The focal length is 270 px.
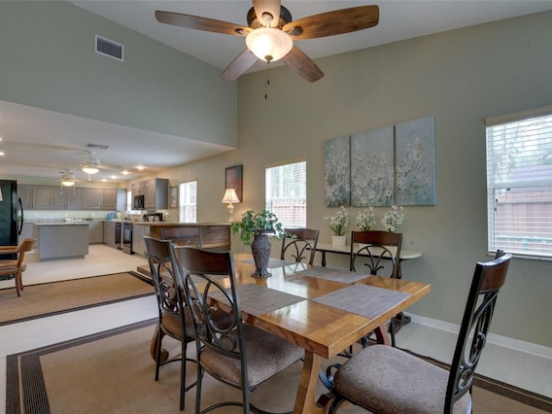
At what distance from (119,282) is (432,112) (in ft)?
17.3

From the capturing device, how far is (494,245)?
2.43 m

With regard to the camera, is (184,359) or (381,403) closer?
(381,403)

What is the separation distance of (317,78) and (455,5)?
4.40ft

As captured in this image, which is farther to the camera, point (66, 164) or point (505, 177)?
point (66, 164)

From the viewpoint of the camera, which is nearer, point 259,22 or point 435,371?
point 435,371

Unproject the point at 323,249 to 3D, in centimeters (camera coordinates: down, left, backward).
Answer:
(50, -56, -310)

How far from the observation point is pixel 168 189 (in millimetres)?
7601

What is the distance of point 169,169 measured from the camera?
7.63 meters

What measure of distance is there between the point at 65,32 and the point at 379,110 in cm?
401

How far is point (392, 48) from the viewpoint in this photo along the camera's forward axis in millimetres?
3087

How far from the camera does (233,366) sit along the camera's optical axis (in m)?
1.30

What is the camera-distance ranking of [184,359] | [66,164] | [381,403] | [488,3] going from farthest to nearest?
[66,164], [488,3], [184,359], [381,403]

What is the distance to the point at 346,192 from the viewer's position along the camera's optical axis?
348 cm

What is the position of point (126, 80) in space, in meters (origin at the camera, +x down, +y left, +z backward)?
(-1.84, 2.15, -3.93)

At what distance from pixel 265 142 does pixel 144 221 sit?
4.82 meters

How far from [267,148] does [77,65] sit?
2.79 metres

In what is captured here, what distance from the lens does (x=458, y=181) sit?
103 inches

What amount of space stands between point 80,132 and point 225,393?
4351 mm

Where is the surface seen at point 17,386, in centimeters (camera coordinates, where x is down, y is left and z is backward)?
(125, 179, -191)

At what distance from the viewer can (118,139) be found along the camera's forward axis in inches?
182

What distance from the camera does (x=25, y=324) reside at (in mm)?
2978

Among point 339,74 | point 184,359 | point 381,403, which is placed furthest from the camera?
point 339,74
